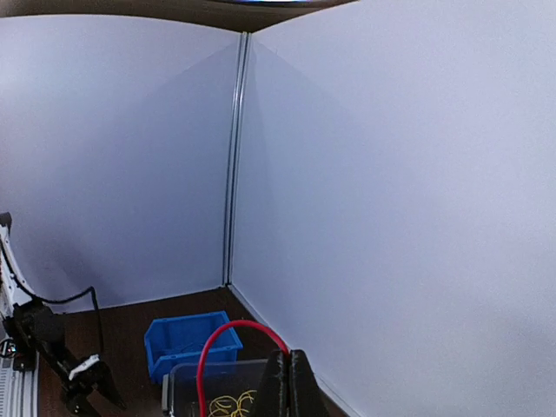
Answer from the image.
Subtracting the depth of pixel (367, 368) from that of pixel (309, 203) gives 137 millimetres.
In the real scene, pixel (249, 159) and pixel (208, 301) are separated by 521 millimetres, point to point.
When pixel (464, 175) and pixel (98, 53) are compared by distance to the camera, the closer is pixel (464, 175).
Looking at pixel (249, 159) and pixel (416, 327), the camera sits closer to pixel (416, 327).
Measured in 3D, the distance from pixel (309, 203) to pixel (416, 327) is 384 millimetres.
The camera sees pixel (208, 301) at a depth of 998 millimetres.
The direct distance between pixel (367, 368) and pixel (98, 53) works out to 1093 millimetres.
